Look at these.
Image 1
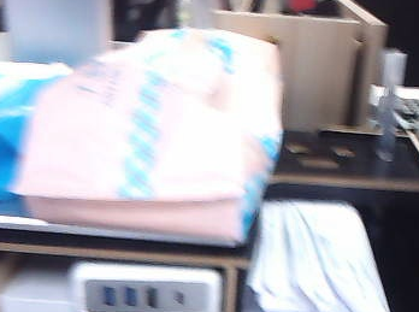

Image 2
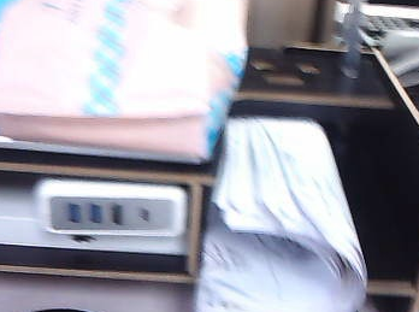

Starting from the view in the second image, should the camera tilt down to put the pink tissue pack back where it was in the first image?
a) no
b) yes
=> a
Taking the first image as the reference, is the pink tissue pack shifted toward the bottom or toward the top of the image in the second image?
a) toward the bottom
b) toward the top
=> b
